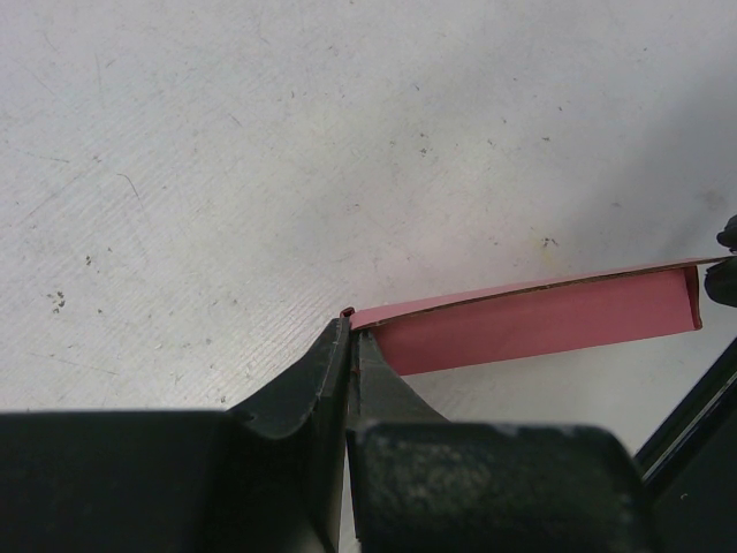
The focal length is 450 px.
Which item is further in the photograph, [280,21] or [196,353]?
[280,21]

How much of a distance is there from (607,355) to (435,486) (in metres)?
0.241

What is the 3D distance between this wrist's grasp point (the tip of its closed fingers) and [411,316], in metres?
0.021

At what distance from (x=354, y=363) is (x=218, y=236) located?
0.516ft

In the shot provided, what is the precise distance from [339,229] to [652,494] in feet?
0.687

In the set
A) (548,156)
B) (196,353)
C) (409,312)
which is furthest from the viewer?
(548,156)

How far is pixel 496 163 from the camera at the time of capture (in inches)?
9.98

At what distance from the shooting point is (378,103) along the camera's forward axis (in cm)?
25.9

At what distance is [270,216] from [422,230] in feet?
0.272

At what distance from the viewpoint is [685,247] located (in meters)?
0.247

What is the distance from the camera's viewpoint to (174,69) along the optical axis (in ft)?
0.854

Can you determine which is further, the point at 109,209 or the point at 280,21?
the point at 280,21

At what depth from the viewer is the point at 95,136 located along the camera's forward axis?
0.252 metres

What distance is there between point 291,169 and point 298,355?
10.1cm

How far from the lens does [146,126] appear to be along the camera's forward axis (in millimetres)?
254

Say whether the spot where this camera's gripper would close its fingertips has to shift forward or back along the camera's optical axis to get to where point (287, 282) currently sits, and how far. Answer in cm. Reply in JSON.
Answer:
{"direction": "forward", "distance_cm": 9.1}

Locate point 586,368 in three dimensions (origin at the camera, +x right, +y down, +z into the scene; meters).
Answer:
(0.115, 0.045, 0.235)

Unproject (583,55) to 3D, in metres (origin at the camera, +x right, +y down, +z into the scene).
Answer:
(0.129, -0.134, 0.266)

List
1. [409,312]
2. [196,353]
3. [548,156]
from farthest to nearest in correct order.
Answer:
[548,156] → [196,353] → [409,312]

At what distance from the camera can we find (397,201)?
249mm

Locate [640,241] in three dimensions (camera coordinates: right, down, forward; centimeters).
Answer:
(15.1, -2.2, 24.7)

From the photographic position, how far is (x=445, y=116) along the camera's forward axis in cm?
25.8

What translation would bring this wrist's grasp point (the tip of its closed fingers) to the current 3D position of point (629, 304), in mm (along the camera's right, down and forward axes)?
(98, -9, 9)

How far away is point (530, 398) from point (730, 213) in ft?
0.512

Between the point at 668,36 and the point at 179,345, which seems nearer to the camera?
the point at 179,345

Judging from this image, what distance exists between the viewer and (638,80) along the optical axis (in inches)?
10.38

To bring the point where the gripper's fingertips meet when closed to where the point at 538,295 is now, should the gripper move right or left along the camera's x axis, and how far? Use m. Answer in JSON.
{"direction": "right", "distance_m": 0.064}
